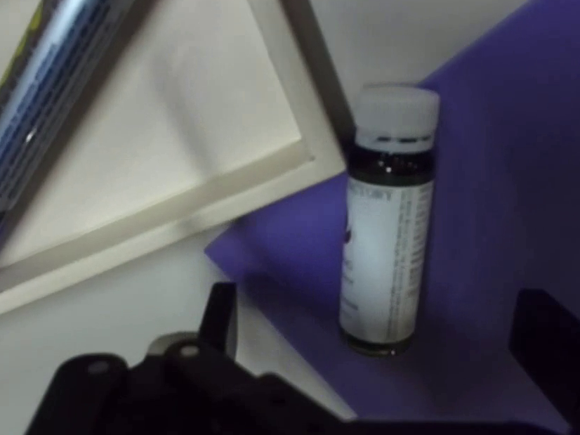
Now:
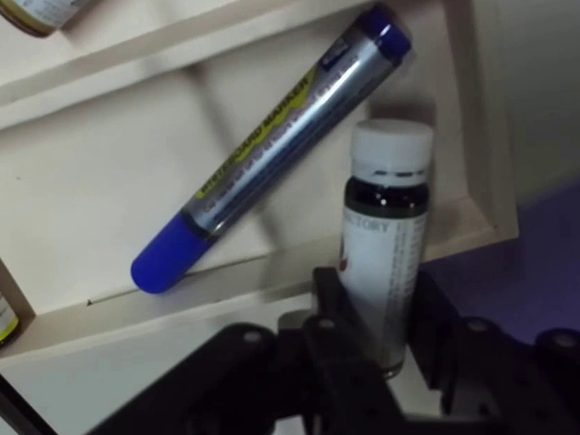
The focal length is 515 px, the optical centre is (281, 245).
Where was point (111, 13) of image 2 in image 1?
out of view
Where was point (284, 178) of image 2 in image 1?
[74, 135]
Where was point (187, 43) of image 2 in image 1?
out of view
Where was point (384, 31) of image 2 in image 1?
out of view
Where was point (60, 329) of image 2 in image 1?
out of view
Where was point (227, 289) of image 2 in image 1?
[20, 278]
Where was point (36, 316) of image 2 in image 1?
out of view
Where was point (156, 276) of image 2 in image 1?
out of view
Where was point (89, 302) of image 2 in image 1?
out of view
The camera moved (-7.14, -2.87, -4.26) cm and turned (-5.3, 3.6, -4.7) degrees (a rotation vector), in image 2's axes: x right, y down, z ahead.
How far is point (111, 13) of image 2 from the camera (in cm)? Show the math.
Match in image 1: out of view, so can't triangulate
Depth by eye ≈ 16.5 cm
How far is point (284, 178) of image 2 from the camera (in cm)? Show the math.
Match in image 1: (74, 135)
Lens distortion: small
Corrected for the turn = (74, 135) rotated by (5.3, -3.6, 4.7) degrees = (42, 61)
Shift in x = 42 − 284 = -242 px
Pixels from centre = 42 − 281 = -239 px
Depth = (focal length × move right − pixels from centre × move ahead) / shift = (515 × (-7.14) − (-239) × (-4.26)) / (-242) = (-3677.1 − 1018.14) / (-242) = -4695.24 / (-242) = 19.4 cm
